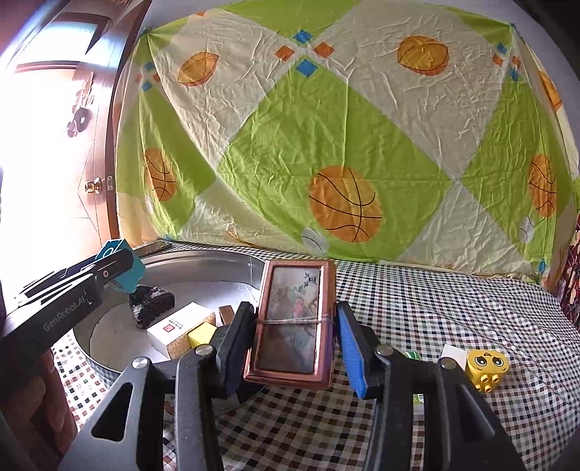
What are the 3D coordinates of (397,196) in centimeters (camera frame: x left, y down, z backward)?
(-21.1, -10.8, -40.6)

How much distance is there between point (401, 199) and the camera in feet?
1.329

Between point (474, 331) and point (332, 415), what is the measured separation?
25.2cm

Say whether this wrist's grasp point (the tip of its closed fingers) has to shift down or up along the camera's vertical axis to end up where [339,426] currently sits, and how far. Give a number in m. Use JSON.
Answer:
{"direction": "down", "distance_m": 0.111}

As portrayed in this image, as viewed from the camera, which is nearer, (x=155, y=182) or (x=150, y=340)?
(x=150, y=340)

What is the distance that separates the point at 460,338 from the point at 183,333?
349mm

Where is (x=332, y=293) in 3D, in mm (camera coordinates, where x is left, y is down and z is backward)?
(-22, 24, -118)

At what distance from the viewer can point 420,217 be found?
0.406 meters

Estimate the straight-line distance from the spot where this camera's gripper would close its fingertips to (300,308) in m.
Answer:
0.018

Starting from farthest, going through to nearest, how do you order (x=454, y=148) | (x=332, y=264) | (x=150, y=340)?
1. (x=454, y=148)
2. (x=150, y=340)
3. (x=332, y=264)

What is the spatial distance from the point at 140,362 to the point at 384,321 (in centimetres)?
29.9

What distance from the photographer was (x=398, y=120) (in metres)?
0.355

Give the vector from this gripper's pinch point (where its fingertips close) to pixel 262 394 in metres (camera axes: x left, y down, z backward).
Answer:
(0.029, 0.098, -0.045)

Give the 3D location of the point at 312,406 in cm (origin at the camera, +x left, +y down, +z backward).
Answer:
(-1.7, 14.0, -16.2)

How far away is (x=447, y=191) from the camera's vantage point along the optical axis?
0.369 m

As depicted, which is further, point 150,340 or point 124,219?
point 124,219

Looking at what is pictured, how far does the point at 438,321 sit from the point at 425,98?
16.84 inches

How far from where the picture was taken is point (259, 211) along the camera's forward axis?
0.515 meters

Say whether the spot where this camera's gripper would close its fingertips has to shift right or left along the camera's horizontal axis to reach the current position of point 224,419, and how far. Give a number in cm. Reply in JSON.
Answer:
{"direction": "left", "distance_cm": 5.9}

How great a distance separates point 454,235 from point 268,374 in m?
0.478

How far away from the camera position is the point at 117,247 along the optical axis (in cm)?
14.6

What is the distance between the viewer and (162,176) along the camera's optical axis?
535 mm

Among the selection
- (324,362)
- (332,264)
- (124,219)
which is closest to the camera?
(324,362)

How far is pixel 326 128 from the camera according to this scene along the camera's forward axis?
0.399 metres

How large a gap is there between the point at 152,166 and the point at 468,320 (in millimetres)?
823

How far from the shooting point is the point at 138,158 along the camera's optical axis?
546 mm

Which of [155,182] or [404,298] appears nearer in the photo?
[404,298]
